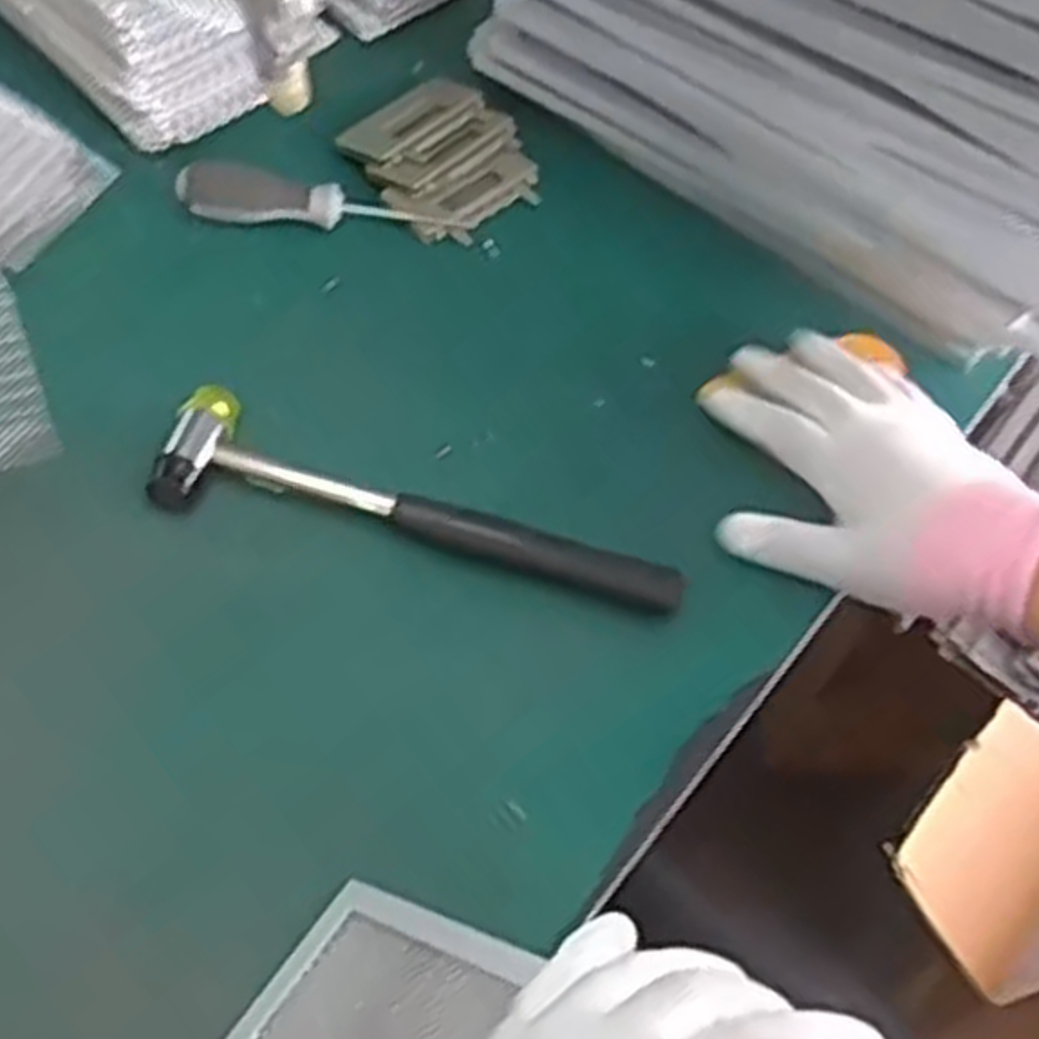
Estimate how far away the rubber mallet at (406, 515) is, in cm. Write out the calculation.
Edge pixels: (152, 465), (684, 579)
True size: about 25.0 cm
Size in pixels = sqrt((684 - 152)^2 + (579 - 465)^2) = 544 px
Focal length: about 1270 px
Depth = focal length * true size / size in pixels = 1270 * 25.0 / 544 = 58.4 cm
